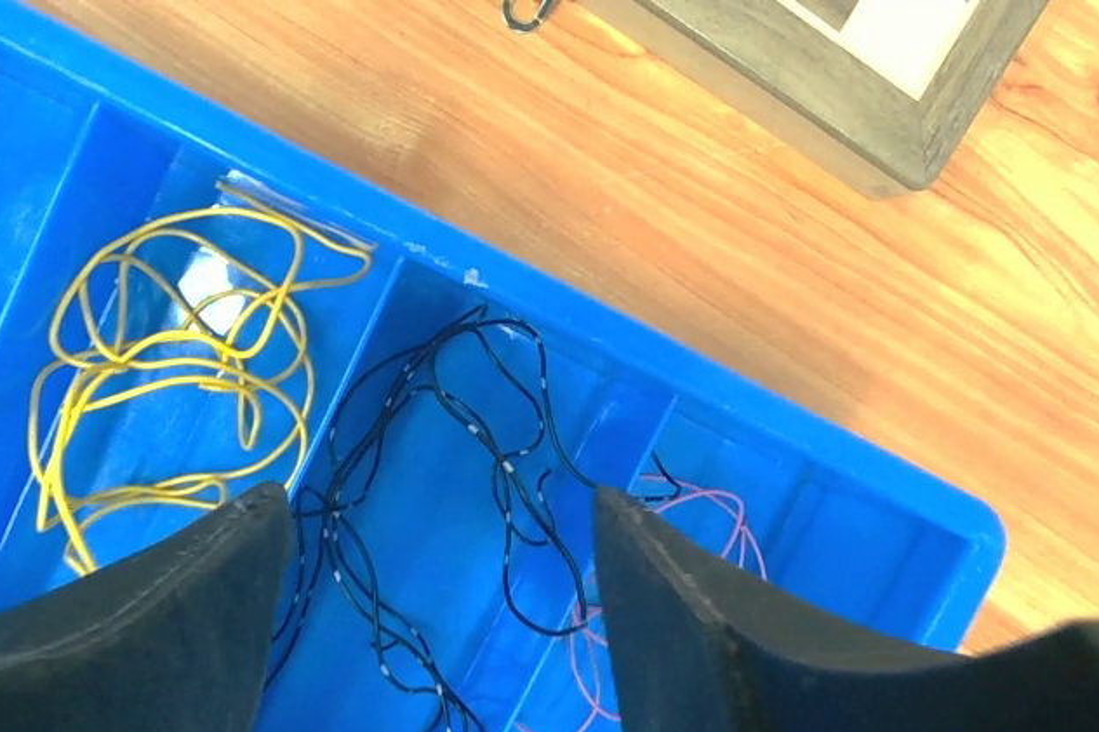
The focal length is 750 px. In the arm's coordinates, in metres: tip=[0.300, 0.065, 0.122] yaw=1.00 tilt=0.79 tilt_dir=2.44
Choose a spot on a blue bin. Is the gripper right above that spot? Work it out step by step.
Blue bin: pixel (84, 148)
Where the gripper would land: (415, 437)
Offset right in the picture ≈ -0.082 m
Offset up in the picture ≈ 0.082 m
Picture right, in the arm's axes = (cos(yaw), sin(yaw)) = (cos(1.00), sin(1.00)) = (0.540, 0.841)
Picture up, in the arm's axes = (-sin(yaw), cos(yaw)) = (-0.841, 0.540)
Move = offset right * picture right + offset up * picture up = -0.082 * (0.540, 0.841) + 0.082 * (-0.841, 0.540) = (-0.113, -0.025) m
New position = tip + move = (0.300, 0.065) + (-0.113, -0.025) = (0.187, 0.040) m
Distance to move = sqrt((-0.113)^2 + (-0.025)^2) = 0.116 m
Lined up (within 0.02 m)? 0.116 >= 0.02, so no
